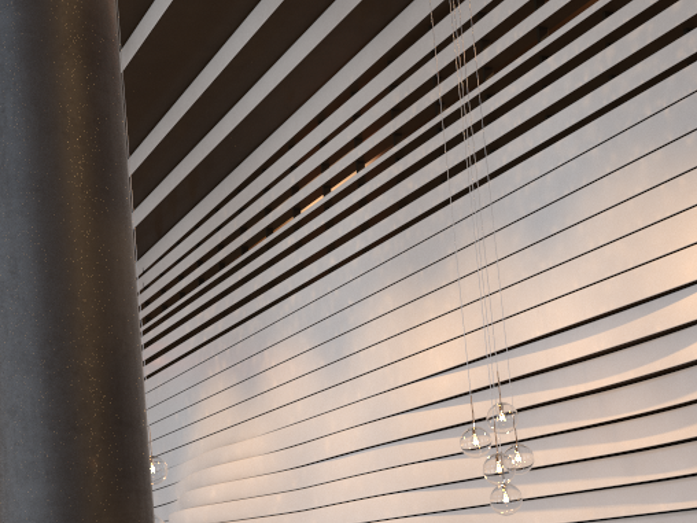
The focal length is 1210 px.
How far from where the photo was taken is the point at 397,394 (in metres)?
8.43

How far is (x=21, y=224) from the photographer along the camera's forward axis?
9.82 ft

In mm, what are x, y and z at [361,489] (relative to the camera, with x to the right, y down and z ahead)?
(93, 1679, 8841)

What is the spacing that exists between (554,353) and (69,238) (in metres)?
4.37

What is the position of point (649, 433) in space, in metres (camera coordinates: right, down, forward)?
(1.66, 0.94, 6.52)

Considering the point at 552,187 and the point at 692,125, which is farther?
the point at 552,187

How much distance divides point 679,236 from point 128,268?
142 inches

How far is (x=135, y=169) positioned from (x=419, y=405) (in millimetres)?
4790

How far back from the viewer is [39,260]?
2.97 metres

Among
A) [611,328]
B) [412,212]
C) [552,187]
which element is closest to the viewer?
[611,328]

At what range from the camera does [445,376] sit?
790 centimetres

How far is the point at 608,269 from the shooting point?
6.43m

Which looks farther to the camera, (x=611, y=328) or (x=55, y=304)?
(x=611, y=328)

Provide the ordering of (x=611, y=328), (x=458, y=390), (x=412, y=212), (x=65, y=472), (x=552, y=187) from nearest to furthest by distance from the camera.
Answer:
(x=65, y=472)
(x=611, y=328)
(x=552, y=187)
(x=458, y=390)
(x=412, y=212)

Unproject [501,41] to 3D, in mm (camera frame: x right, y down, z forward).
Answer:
(939, -1322, 7578)

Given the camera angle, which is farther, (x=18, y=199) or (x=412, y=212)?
(x=412, y=212)

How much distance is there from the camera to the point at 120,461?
9.53ft

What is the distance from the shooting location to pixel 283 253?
33.9 ft

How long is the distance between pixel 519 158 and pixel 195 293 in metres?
5.60

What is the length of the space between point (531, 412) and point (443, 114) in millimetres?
2079

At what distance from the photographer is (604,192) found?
6.50 m

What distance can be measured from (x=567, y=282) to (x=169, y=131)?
5.19 metres

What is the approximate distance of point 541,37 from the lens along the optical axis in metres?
7.27
